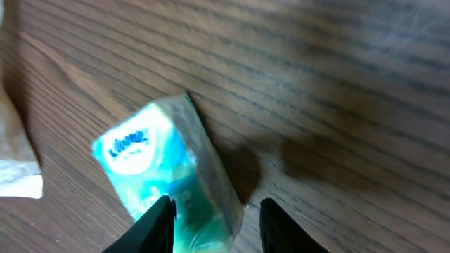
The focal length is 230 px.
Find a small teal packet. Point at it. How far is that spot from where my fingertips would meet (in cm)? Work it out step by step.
Where the fingertips would meet: pixel (222, 209), depth: about 9.5 cm
Small teal packet: pixel (155, 154), depth: about 9.8 cm
Ahead = object depth - fingertip depth = 9.8 - 9.5 = 0.3 cm
Right of the fingertips: about -2.9 cm
Down from the fingertips: about -2.2 cm
Straight-line distance = sqrt(ahead^2 + right^2 + down^2) = sqrt(0.3^2 + (-2.9)^2 + (-2.2)^2) = 3.7 cm
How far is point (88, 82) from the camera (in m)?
0.142
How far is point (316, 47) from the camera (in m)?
0.092
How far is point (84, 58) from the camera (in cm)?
13.8
